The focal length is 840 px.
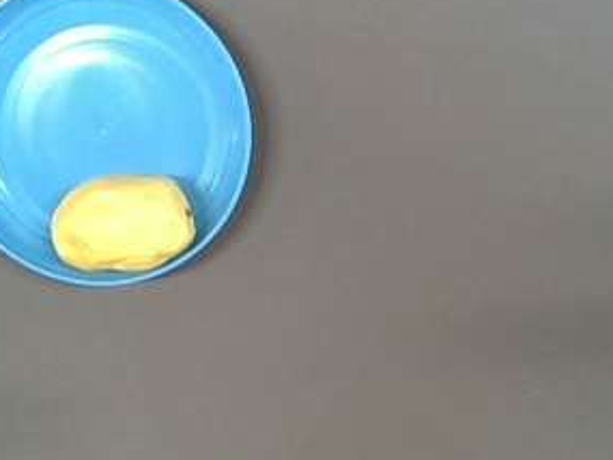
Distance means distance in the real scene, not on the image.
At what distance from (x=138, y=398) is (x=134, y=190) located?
15.9 centimetres

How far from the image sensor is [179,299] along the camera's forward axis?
57.3 centimetres

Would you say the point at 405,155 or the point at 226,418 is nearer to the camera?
the point at 405,155

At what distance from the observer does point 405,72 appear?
21.32 inches

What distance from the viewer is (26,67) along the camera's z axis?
53.8 centimetres

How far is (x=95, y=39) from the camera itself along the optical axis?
535 millimetres

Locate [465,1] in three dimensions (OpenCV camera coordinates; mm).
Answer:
(102, -147, 532)

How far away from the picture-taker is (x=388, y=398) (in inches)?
23.02

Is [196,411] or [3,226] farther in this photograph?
[196,411]

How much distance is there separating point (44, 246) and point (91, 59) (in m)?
0.129

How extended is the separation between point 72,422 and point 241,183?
21.6 centimetres

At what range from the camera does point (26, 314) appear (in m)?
0.576

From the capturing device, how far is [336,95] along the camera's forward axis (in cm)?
54.5

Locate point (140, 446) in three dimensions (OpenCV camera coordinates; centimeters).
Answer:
(-11.8, 15.4, 59.4)

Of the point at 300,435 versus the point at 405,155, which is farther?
the point at 300,435

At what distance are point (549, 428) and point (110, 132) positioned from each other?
14.35 inches

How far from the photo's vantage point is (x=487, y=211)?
1.832 ft

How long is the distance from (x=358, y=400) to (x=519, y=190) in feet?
0.598

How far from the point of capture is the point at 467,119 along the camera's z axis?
1.794 feet

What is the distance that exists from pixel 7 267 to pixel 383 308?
0.854ft

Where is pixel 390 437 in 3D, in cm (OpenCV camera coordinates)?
(5.9, 14.6, 59.0)
